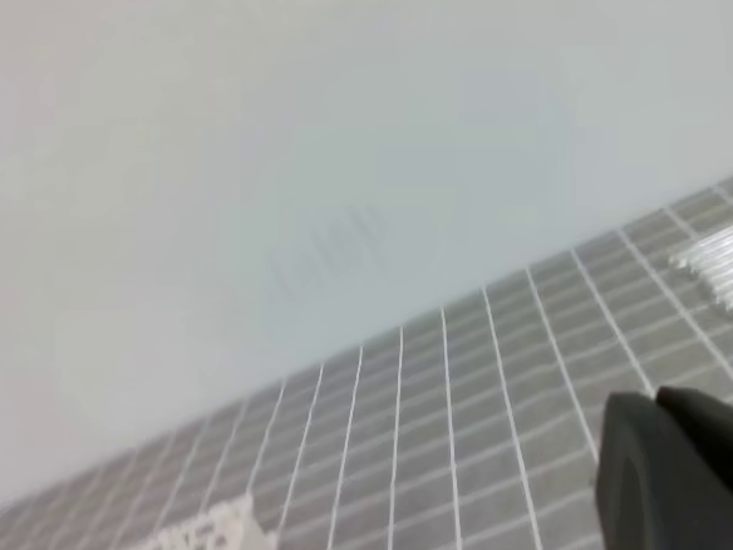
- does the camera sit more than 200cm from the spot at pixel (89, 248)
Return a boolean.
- False
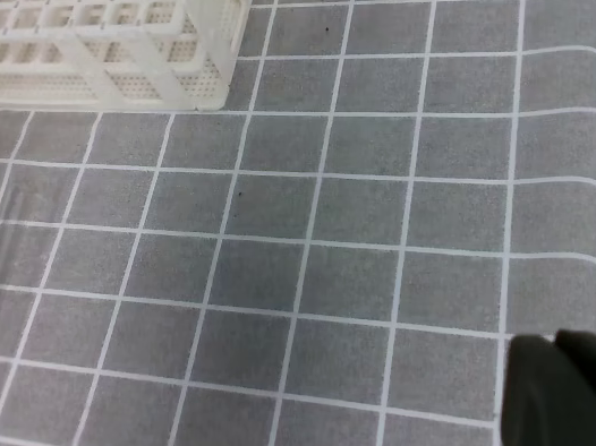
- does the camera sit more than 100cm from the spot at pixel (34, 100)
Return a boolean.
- False
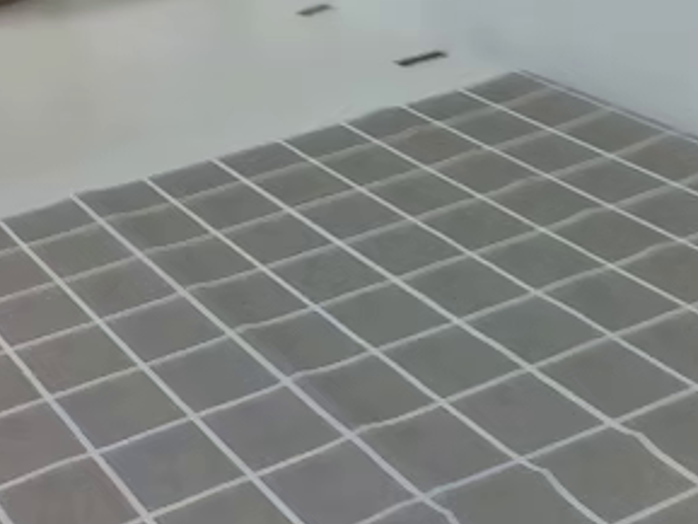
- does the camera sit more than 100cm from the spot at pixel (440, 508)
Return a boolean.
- False
